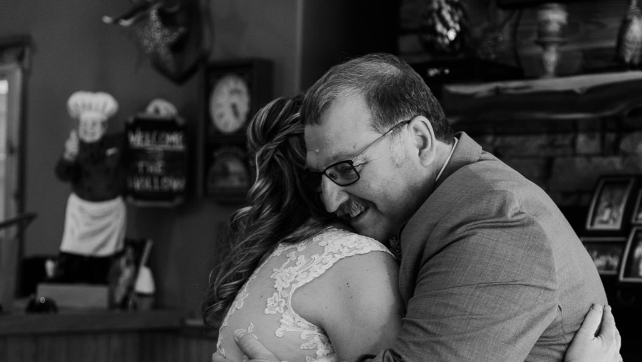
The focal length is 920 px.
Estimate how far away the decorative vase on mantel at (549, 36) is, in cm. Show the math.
Endpoints: (551, 3), (551, 77)
Physical size ≈ 25.7 cm
Size in the image = 77 − 3 = 74 px
Depth = focal length × physical size / size in the image = 920 × 25.7 / 74 = 319.5 cm
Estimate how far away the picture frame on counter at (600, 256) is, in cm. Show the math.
Endpoints: (580, 239), (626, 239)
Physical size ≈ 14.8 cm
Size in the image = 626 − 580 = 46 px
Depth = focal length × physical size / size in the image = 920 × 14.8 / 46 = 296.0 cm
